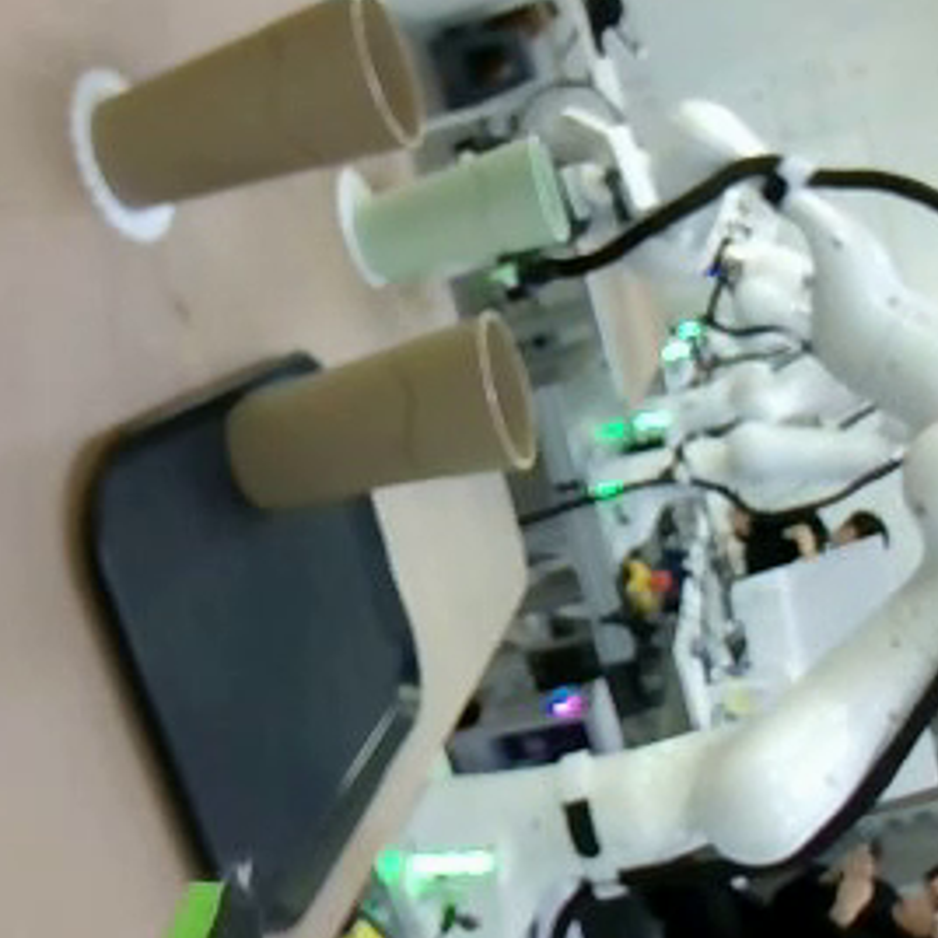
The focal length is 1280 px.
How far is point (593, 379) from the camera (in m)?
2.918
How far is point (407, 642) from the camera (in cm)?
88.2
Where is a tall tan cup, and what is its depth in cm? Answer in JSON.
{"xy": [306, 92], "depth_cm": 59.2}
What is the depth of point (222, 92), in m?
0.604
